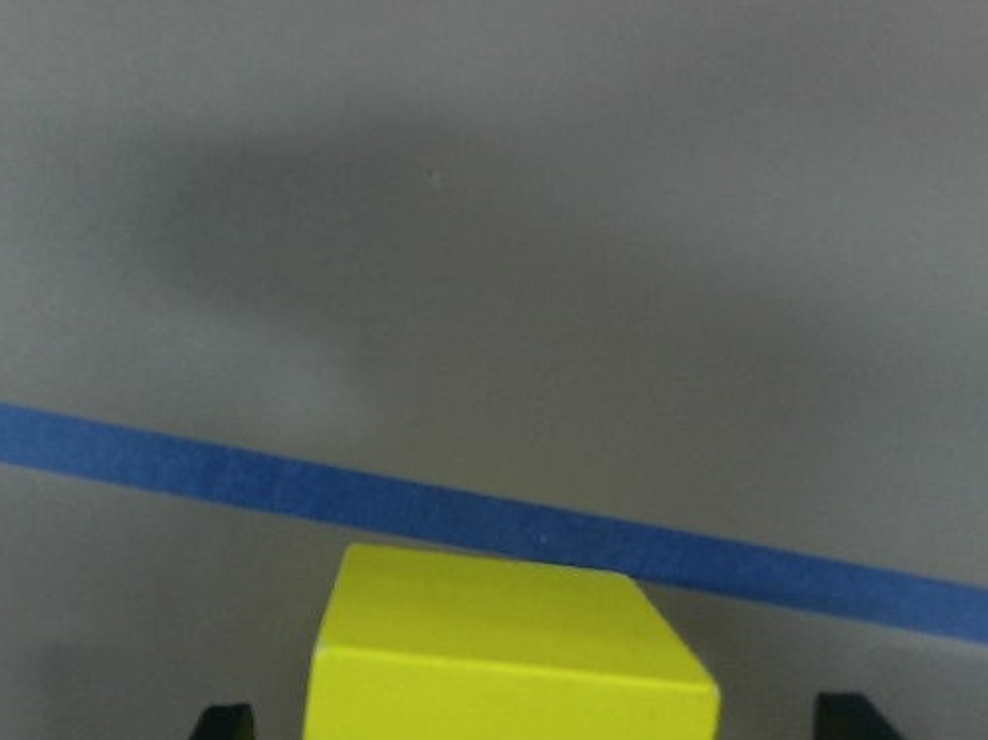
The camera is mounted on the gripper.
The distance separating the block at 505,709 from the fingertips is 5.5 centimeters.
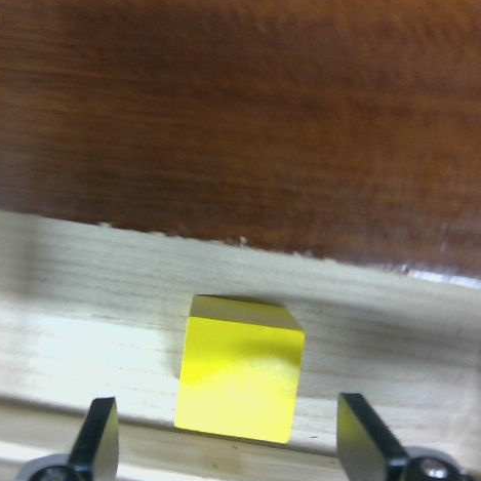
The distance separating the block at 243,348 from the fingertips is 4.0 centimeters.
